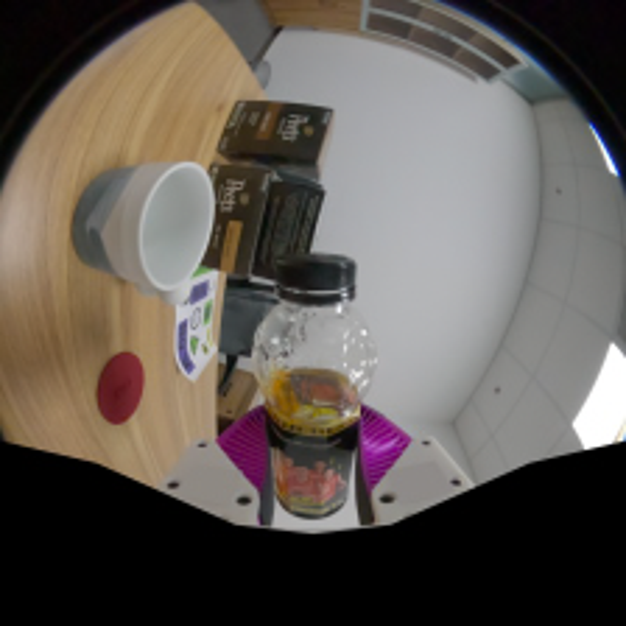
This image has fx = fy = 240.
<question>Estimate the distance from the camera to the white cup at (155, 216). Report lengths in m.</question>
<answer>0.16 m</answer>
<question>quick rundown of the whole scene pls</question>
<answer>A gripper with purple ridged fingers is holding a clear bottle with a black cap. Beside it is a wood-grain table with a cup, dark boxes, a printed card or packet and a red disc. A pale wall and a tiled ceiling are in the background.</answer>
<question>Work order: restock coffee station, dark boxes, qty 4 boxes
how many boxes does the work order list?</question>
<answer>4 boxes</answer>
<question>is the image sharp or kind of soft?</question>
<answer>It's fairly soft and low-res, so small print is hard to read.</answer>
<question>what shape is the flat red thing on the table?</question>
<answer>It's a round disc, which looks oval from this angle.</answer>
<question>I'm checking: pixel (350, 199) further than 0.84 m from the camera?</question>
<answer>yes</answer>
